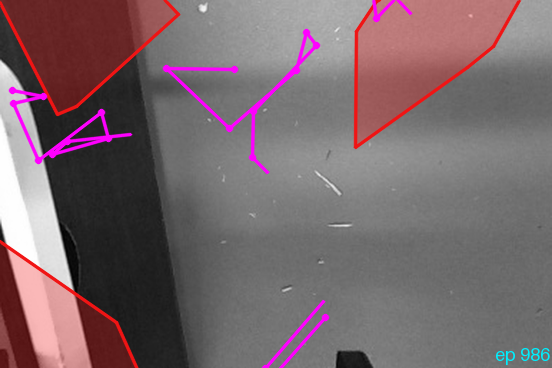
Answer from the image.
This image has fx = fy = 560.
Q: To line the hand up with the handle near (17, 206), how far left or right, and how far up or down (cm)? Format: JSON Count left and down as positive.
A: {"left_cm": 3.1, "down_cm": -5.4}
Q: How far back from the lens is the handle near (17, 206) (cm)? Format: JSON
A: {"result_cm": 12.2}
